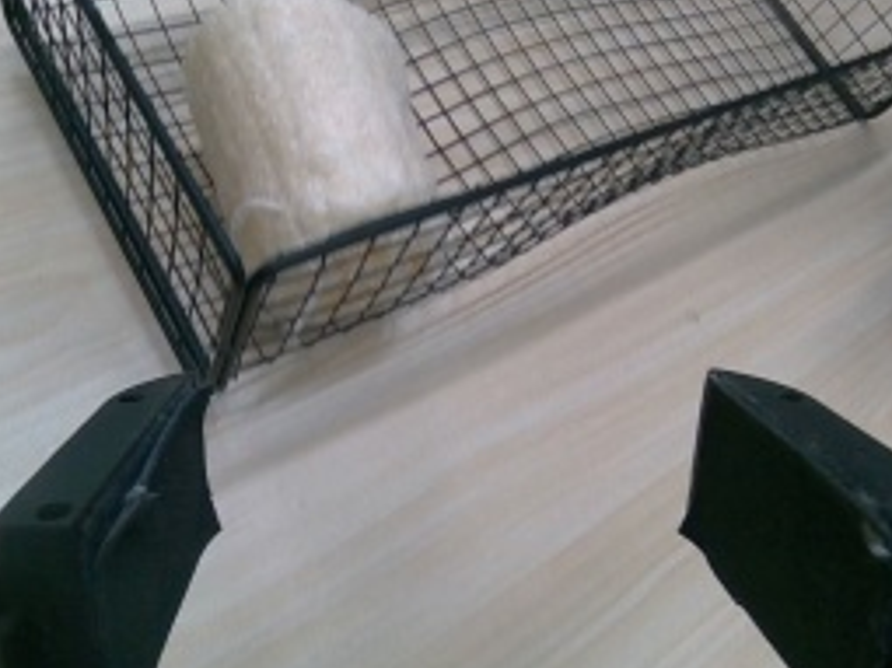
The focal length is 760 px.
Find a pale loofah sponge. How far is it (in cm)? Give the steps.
Position in the image: (299, 85)
Opposite edges: (199, 147), (405, 79)
Apparent size = sqrt((405 - 199)^2 + (147 - 79)^2) = 217 px
Physical size ≈ 6.1 cm
Depth = focal length * physical size / apparent size = 760 * 6.1 / 217 = 21.4 cm
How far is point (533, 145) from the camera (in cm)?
30.4
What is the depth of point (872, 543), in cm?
6.8
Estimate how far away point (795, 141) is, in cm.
35.7
